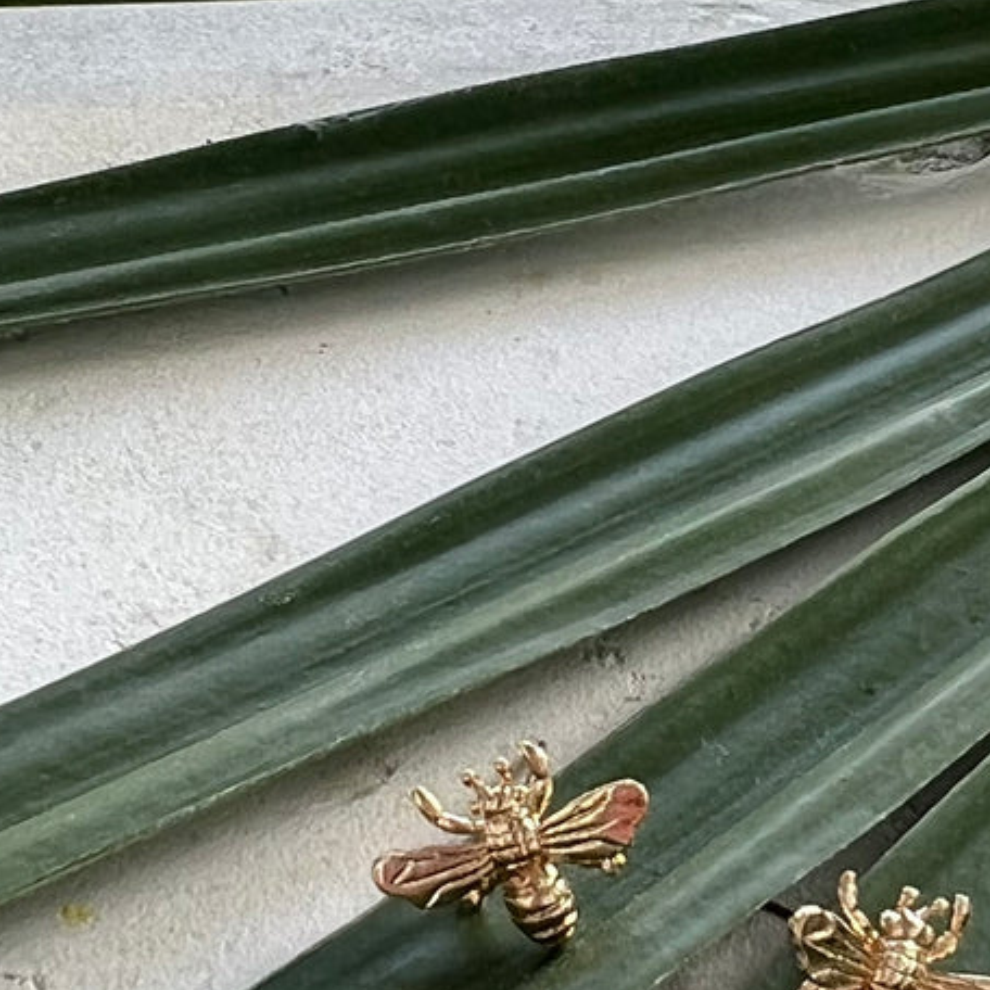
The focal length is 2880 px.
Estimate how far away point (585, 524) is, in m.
0.14
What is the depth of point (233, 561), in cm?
14.4
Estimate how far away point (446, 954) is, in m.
0.12
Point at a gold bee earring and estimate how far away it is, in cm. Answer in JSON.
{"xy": [517, 845], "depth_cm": 11.4}
